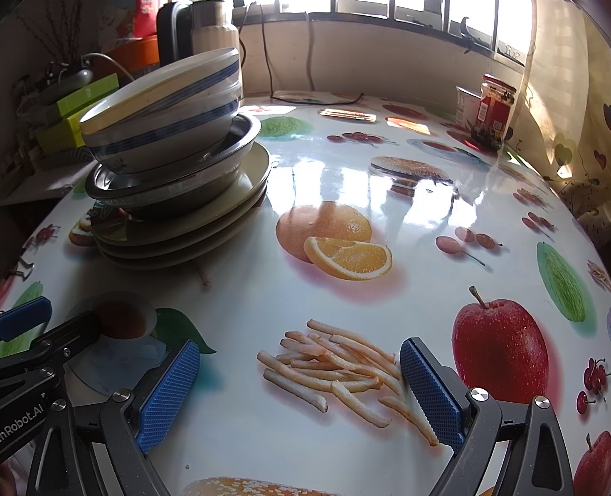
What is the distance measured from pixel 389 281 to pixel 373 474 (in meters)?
0.104

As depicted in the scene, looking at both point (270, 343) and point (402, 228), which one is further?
point (402, 228)

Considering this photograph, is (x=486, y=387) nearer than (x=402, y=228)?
Yes

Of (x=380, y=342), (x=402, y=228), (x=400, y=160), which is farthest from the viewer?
(x=400, y=160)

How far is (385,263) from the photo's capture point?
0.500ft

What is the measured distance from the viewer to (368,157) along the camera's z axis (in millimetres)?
258

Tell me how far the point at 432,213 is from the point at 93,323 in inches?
10.06

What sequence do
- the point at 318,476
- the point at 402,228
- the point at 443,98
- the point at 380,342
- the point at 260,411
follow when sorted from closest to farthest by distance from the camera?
the point at 318,476 → the point at 260,411 → the point at 380,342 → the point at 402,228 → the point at 443,98

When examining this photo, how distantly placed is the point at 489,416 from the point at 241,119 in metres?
0.218

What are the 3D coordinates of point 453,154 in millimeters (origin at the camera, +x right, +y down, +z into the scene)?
(204, -133, 294)

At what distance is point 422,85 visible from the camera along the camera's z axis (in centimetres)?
49.7

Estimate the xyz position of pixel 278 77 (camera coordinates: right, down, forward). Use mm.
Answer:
(-67, -451, 561)

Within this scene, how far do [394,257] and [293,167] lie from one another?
0.438 feet

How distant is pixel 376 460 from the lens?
0.076 m

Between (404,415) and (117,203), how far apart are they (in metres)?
0.179

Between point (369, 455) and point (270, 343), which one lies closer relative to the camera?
point (369, 455)

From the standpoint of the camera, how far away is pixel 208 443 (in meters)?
0.080

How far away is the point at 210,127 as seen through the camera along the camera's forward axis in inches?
4.90

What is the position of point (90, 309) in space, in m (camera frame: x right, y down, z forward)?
(-0.145, 0.038, 0.124)

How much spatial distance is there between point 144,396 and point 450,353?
13.9cm

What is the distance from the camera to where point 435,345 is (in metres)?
0.114

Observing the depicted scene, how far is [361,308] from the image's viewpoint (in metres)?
0.130

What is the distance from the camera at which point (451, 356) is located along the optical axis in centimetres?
10.8
